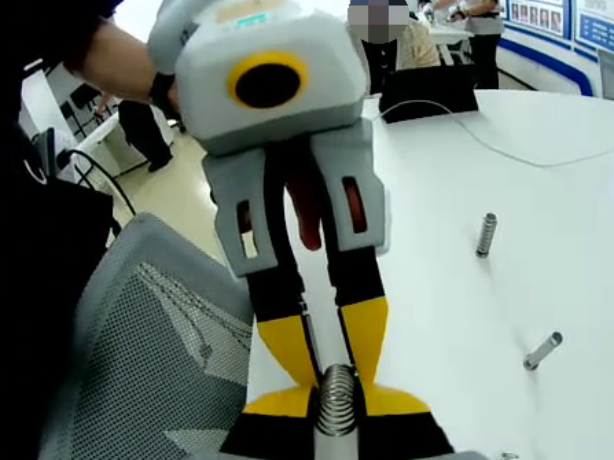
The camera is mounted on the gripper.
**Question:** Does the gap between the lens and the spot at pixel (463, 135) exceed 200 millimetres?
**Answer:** Yes

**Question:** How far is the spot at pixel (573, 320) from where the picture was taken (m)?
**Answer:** I'd estimate 0.189 metres.

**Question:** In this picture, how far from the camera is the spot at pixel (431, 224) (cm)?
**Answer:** The depth is 33.7 centimetres.

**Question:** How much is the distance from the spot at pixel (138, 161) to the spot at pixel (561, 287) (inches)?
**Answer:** Just about 148.7 inches.

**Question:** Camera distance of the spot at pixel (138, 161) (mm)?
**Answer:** About 3031 millimetres from the camera.

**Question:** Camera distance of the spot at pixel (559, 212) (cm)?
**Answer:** Roughly 28.6 centimetres.

